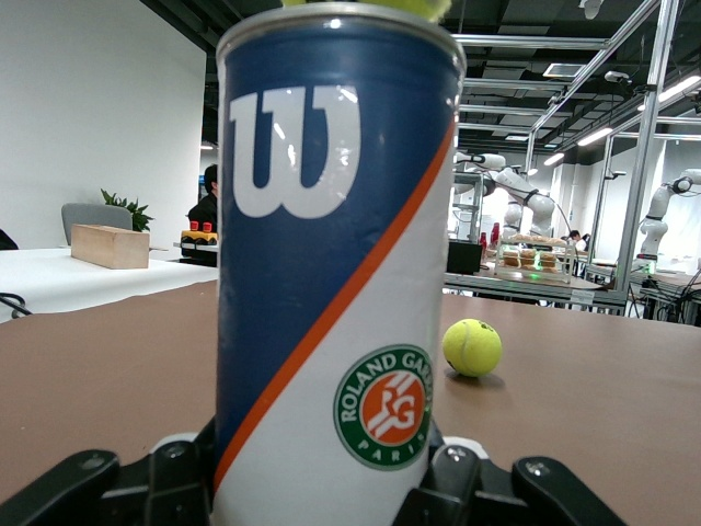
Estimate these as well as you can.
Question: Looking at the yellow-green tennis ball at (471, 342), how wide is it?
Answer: About 0.066 meters.

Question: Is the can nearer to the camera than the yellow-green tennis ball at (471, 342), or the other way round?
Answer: The can.

